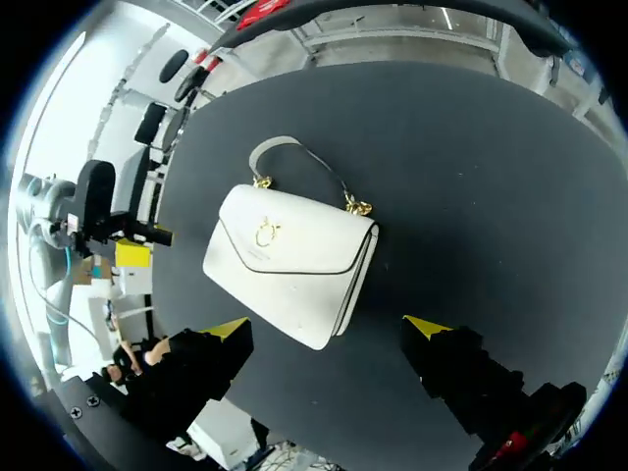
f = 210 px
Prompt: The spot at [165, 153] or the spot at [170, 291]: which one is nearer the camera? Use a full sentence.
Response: Looking at the spot at [165, 153] and the spot at [170, 291], the camera sits closer to the spot at [170, 291].

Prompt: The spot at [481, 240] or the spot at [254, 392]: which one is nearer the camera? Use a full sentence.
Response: Looking at the spot at [481, 240] and the spot at [254, 392], the camera sits closer to the spot at [481, 240].

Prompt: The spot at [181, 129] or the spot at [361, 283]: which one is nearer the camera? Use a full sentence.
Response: Looking at the spot at [181, 129] and the spot at [361, 283], the camera sits closer to the spot at [361, 283].

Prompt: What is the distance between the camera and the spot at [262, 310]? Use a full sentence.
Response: The estimated depth of the spot at [262, 310] from the camera is 0.205 meters.

